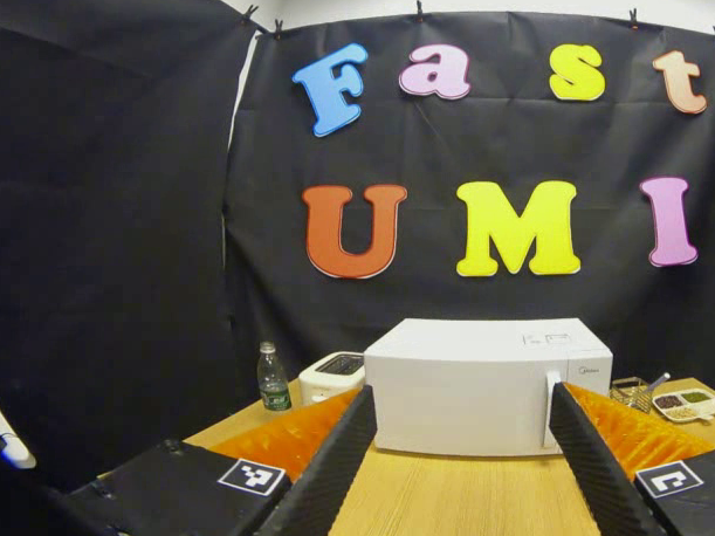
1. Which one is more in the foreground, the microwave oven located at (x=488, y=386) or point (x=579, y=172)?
The microwave oven located at (x=488, y=386).
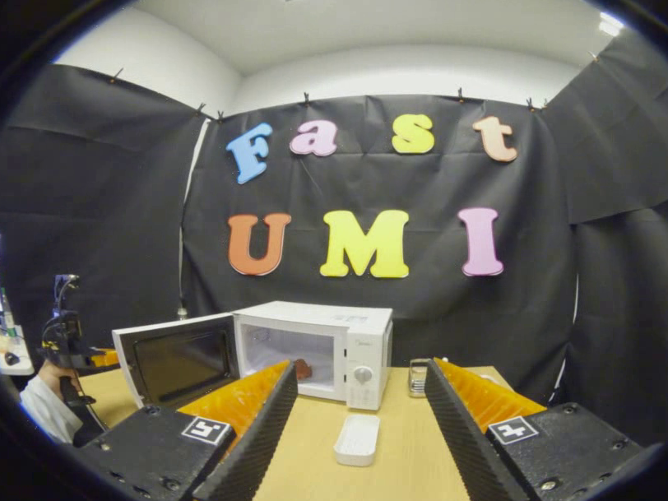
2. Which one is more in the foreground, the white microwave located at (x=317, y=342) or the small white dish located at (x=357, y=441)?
The small white dish.
